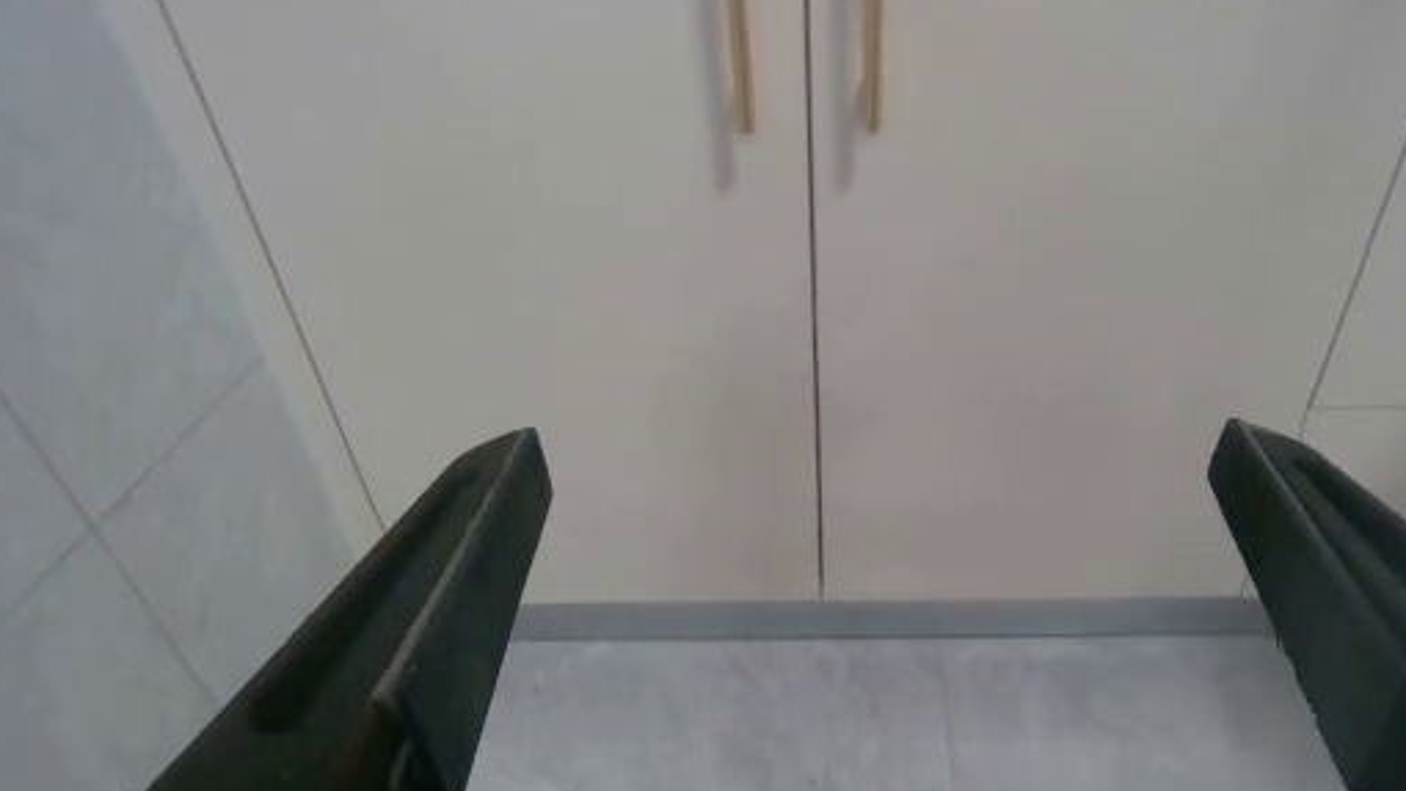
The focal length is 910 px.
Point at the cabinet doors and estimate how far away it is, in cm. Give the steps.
Location: (1046, 263)
Edges: (820, 292), (1346, 292)
Span in pixels = 1346 - 820 = 526 px
Real span ≈ 40.3 cm
Depth = focal length × real span / span in pixels = 910 × 40.3 / 526 = 69.7 cm
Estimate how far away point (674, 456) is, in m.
0.79
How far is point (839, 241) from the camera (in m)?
0.66
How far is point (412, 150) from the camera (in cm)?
62.0
